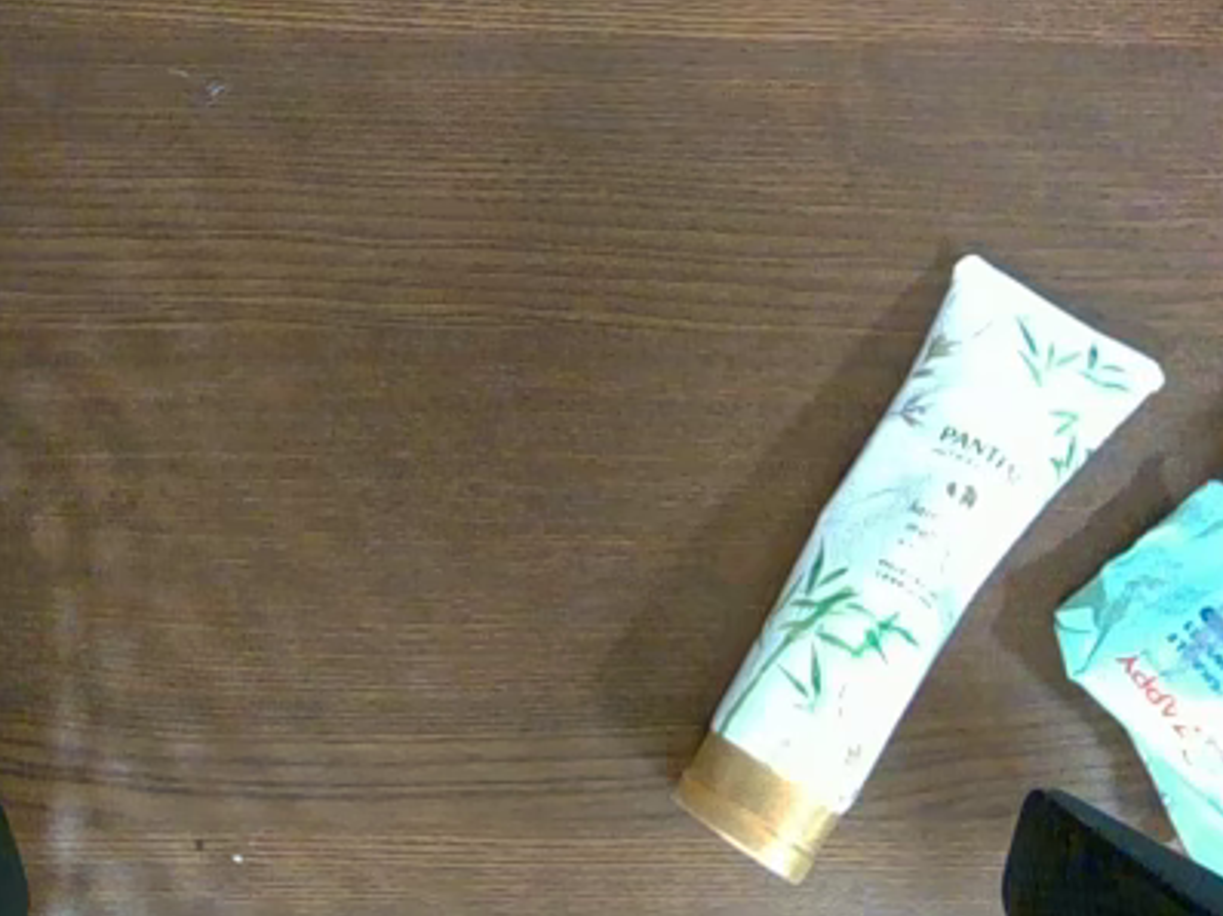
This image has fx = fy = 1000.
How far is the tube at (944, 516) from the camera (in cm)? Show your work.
Real span ≈ 20.8 cm
Opposite edges: (746, 848), (1064, 315)
Apparent span = √((1064 - 746)² + (848 - 315)²) = 621 px
Distance from the camera = focal length × real span / apparent span = 1000 × 20.8 / 621 = 33.5 cm
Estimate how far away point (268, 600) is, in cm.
34.7
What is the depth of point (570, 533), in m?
0.350
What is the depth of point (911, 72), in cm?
35.6
